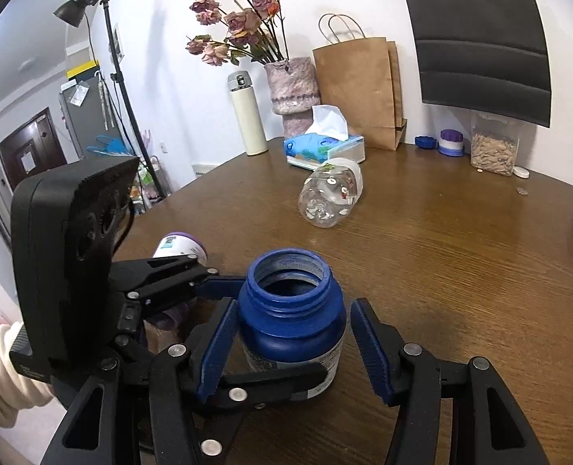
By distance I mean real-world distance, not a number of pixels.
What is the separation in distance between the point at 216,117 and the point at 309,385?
1.066 m

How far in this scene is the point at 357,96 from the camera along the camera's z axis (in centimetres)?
48.1

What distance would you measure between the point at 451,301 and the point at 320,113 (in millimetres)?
409

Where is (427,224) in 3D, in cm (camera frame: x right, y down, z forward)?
(17.3, -1.1, 27.1)

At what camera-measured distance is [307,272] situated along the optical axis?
133mm

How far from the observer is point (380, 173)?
1.332 feet

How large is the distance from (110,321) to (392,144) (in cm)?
55.5

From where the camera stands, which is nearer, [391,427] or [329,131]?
[391,427]

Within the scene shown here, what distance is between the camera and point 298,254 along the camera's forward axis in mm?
131

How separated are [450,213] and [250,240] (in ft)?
0.887

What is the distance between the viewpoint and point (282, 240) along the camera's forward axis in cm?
30.7

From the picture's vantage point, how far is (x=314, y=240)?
293 millimetres

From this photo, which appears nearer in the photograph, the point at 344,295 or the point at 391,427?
the point at 391,427

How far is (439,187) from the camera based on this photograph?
332 millimetres

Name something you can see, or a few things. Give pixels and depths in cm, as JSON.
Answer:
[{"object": "jar", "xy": [291, 326], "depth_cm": 10.4}]

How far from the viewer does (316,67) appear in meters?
0.517

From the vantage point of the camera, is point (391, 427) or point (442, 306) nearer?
point (391, 427)

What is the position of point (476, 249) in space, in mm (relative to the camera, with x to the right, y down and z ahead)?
(211, 18, 217)
